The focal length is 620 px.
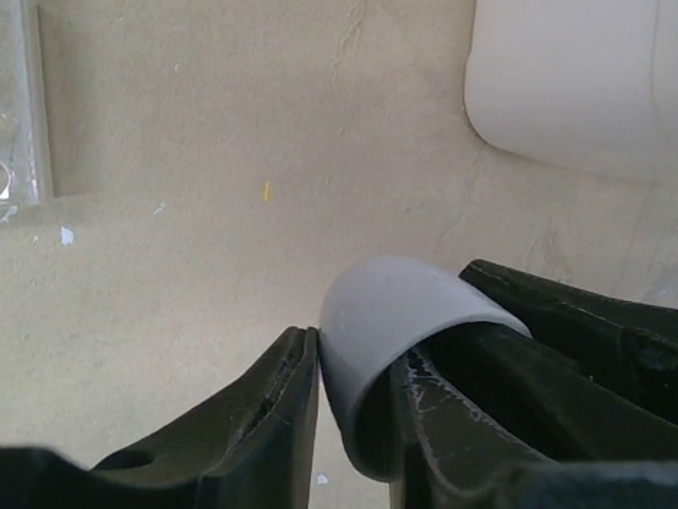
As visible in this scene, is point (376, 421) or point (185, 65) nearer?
point (376, 421)

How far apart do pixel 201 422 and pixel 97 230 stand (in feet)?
0.630

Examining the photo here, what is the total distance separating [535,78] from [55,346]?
8.75 inches

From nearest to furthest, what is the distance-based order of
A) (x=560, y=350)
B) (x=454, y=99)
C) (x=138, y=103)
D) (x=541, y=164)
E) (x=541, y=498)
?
(x=541, y=498)
(x=560, y=350)
(x=138, y=103)
(x=454, y=99)
(x=541, y=164)

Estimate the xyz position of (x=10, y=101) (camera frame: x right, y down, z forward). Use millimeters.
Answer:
(-124, -58, 242)

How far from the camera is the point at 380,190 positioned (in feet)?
0.984

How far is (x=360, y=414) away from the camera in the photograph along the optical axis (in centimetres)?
12.1

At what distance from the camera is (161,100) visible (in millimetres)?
261

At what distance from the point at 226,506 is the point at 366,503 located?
273mm

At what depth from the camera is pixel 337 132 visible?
0.946 feet

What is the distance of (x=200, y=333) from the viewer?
280mm

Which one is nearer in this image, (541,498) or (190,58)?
(541,498)

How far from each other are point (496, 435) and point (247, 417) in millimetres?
35

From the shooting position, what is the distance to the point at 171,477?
66 millimetres

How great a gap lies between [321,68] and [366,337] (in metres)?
0.186

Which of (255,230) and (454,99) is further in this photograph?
(454,99)

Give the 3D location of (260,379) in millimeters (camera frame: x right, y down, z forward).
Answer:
(-13, 21, 107)

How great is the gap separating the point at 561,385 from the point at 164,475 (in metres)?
0.061

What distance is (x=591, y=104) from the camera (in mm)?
215

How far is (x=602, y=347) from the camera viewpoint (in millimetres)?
109

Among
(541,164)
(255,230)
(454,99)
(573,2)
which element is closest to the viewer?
(573,2)

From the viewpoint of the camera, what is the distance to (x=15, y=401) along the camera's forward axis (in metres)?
0.259

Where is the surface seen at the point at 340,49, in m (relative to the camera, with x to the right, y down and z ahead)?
(0.001, -0.094, 0.284)
